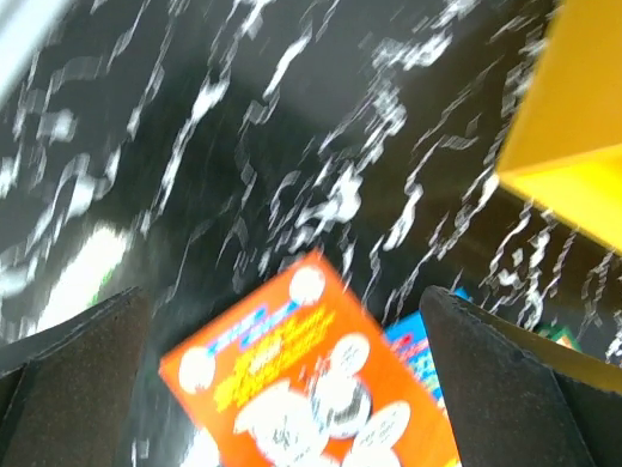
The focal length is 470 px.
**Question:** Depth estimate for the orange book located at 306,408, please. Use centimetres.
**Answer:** The camera is 29.7 centimetres from the orange book located at 306,408.

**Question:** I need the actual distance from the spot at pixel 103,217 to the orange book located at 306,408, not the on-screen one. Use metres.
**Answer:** I'd say 0.187 metres.

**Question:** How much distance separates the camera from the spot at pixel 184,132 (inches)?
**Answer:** Its depth is about 13.1 inches.

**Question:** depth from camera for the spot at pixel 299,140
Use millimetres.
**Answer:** It's about 355 millimetres away.

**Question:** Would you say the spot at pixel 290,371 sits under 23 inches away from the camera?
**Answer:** Yes

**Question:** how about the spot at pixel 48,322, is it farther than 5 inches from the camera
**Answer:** Yes

